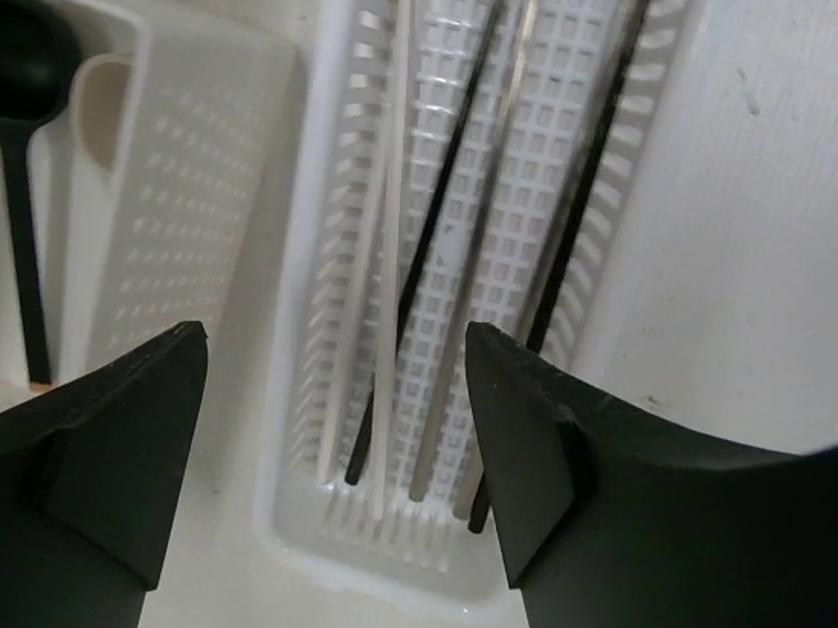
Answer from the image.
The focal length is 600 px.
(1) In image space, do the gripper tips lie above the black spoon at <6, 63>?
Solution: No
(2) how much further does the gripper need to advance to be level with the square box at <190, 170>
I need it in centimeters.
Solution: 4.7 centimeters
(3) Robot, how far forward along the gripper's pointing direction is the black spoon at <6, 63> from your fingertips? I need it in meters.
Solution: 0.109 meters
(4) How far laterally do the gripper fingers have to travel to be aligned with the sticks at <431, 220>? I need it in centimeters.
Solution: Right by 3.5 centimeters
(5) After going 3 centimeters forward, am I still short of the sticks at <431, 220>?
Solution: Yes
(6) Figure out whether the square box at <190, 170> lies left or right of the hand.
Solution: Left
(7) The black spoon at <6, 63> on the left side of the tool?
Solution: Yes
